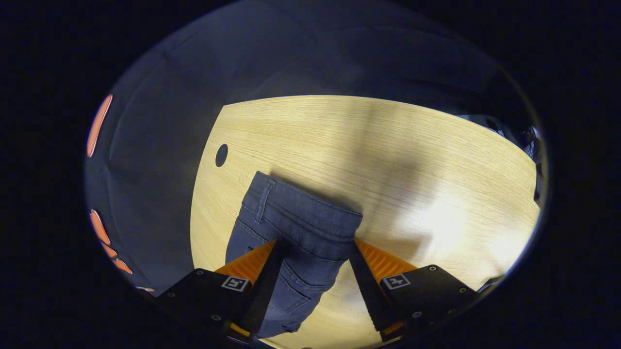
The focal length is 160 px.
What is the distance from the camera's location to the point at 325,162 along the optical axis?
162mm

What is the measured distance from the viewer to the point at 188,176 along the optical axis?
32.5cm

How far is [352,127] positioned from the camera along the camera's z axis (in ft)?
0.50

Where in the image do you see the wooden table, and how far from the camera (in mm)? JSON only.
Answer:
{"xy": [388, 155], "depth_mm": 131}

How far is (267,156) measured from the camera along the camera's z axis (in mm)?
208

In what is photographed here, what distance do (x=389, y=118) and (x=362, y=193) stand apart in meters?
0.09

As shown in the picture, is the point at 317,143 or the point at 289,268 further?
the point at 317,143

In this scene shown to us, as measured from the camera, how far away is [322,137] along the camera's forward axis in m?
0.17

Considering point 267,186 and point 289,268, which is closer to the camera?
point 289,268

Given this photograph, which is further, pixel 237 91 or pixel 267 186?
pixel 237 91

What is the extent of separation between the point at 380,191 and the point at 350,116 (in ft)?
0.32

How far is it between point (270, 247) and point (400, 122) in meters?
0.19

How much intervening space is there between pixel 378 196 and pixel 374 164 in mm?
34

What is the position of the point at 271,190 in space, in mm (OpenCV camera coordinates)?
(-46, 15, 173)

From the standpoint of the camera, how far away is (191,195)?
1.147 ft

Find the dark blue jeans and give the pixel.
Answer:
(296, 228)

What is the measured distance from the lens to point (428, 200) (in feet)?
0.35

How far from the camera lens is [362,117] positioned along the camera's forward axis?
0.15 metres

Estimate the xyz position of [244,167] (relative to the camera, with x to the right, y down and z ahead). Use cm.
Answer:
(-10.8, -2.0, 23.2)
